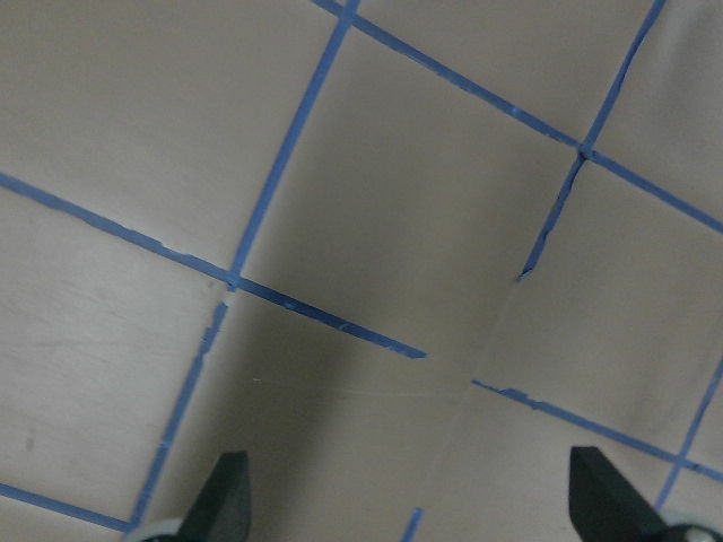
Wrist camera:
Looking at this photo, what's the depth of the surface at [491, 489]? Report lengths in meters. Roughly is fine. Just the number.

0.51

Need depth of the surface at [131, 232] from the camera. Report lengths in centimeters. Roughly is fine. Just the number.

45

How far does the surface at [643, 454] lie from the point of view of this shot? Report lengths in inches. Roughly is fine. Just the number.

21

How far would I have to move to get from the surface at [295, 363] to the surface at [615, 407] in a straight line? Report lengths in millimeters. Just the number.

314

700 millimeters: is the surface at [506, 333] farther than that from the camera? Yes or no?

no

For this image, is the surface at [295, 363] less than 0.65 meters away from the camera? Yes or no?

yes

